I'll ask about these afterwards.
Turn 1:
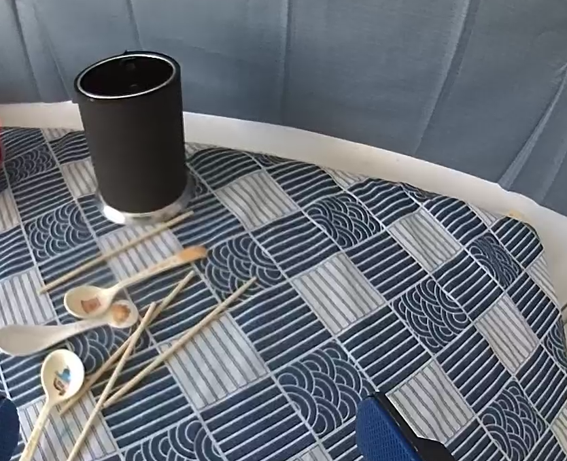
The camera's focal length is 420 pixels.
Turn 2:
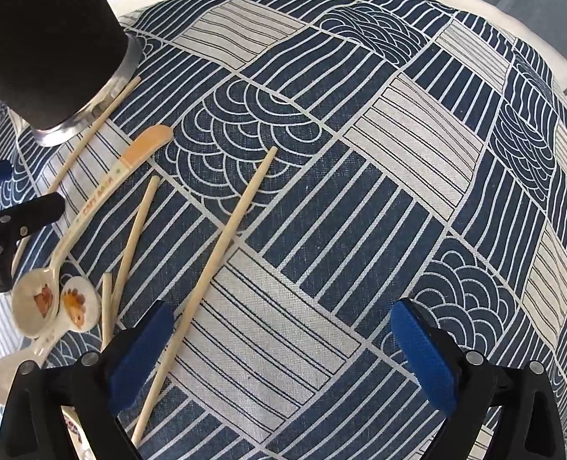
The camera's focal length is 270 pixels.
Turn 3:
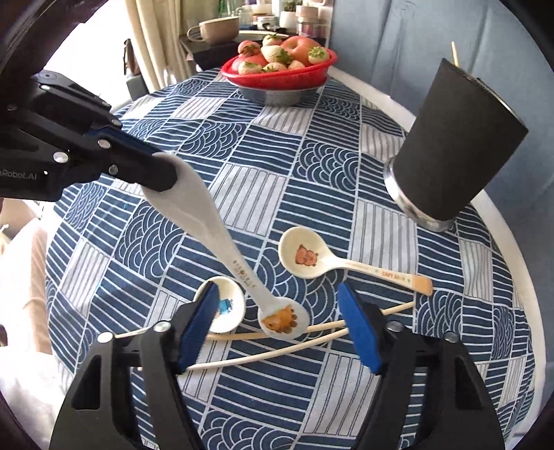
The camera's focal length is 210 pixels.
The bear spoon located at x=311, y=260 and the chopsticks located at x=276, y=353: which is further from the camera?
In terms of distance to the camera, between the bear spoon located at x=311, y=260 and the chopsticks located at x=276, y=353 the larger belongs to the bear spoon.
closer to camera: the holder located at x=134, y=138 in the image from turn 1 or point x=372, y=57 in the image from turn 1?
Out of the holder located at x=134, y=138 in the image from turn 1 and point x=372, y=57 in the image from turn 1, closest to the camera is the holder located at x=134, y=138 in the image from turn 1.
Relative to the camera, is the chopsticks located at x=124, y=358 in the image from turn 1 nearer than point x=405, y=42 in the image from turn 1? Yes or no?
yes
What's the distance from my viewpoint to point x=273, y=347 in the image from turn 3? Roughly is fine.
The camera depth at point x=273, y=347 in the image from turn 3 is 0.14 m.
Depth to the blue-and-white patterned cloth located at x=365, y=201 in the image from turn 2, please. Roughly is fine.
The distance between the lens and the blue-and-white patterned cloth located at x=365, y=201 in the image from turn 2 is 0.12 m.
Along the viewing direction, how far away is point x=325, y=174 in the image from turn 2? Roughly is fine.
The range from the camera to point x=325, y=174 in the image from turn 2 is 0.12 m.
